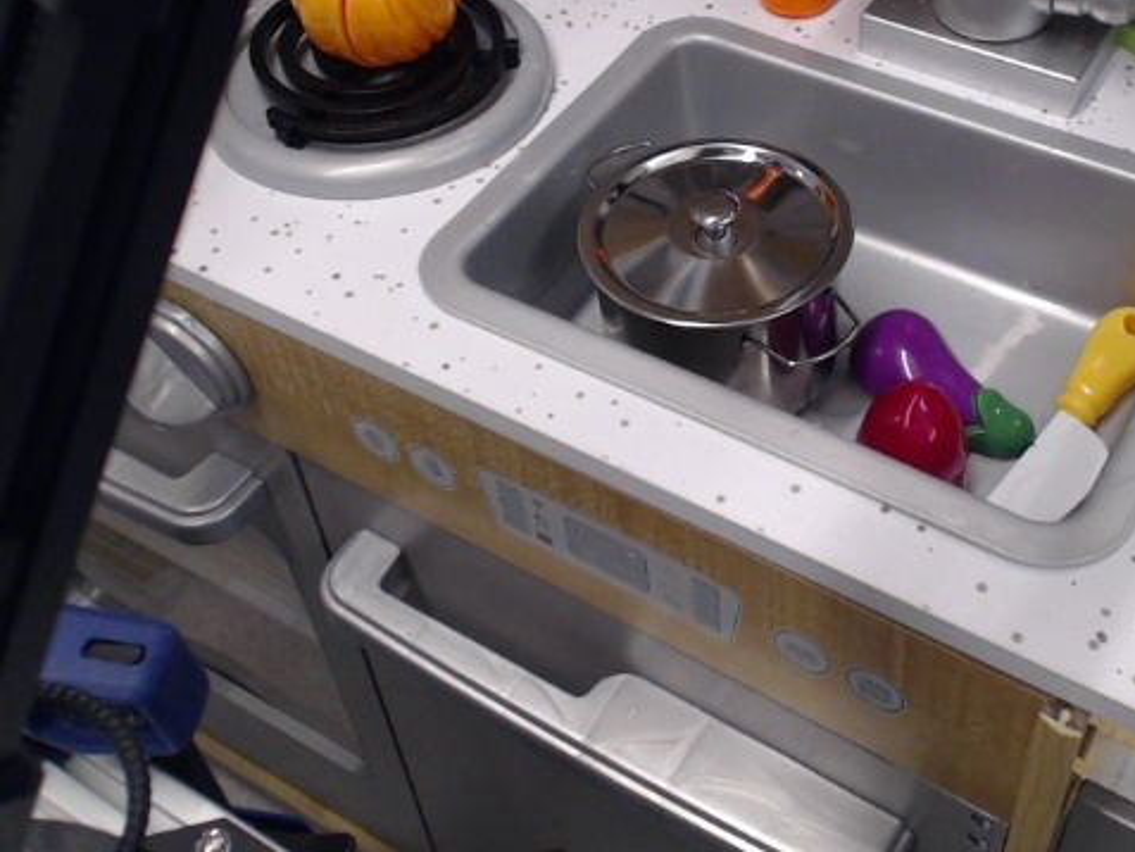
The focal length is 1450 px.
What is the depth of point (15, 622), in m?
0.189
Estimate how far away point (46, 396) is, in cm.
17.6
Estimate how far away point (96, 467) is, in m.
0.187
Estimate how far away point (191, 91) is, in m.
0.172
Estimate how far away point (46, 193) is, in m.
0.163
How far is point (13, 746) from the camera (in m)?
0.199
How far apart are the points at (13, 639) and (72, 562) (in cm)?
1.2
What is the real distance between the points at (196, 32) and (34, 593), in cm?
7.8
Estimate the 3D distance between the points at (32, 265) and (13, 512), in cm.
3.5
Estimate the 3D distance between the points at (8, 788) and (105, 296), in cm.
7.5
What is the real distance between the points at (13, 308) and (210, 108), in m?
0.032
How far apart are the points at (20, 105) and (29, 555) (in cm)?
6.0
